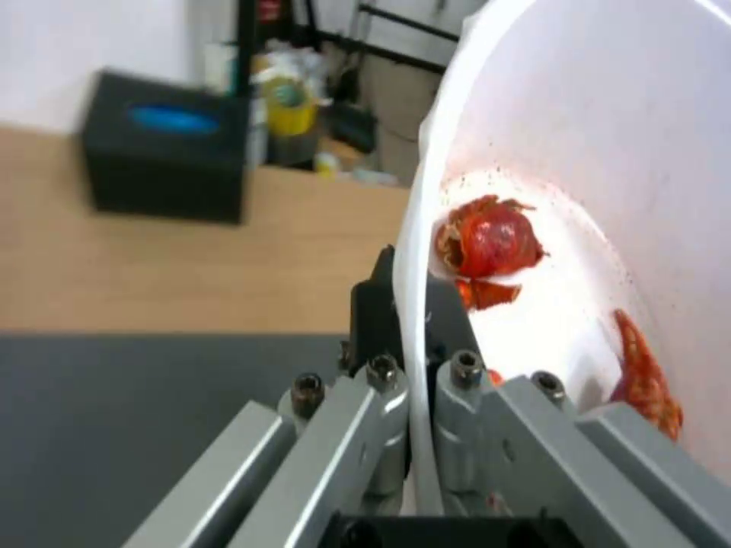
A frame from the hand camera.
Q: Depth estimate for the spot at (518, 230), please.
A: 20.6 centimetres.
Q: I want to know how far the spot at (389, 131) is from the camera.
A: 235.0 centimetres.
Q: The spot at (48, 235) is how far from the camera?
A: 45.5 centimetres.
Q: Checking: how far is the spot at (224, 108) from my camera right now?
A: 52.7 centimetres.
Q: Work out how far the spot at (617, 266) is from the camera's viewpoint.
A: 22.0 centimetres.
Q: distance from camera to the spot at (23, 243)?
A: 44.0 centimetres.
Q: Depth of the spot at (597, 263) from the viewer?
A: 21.9 centimetres.
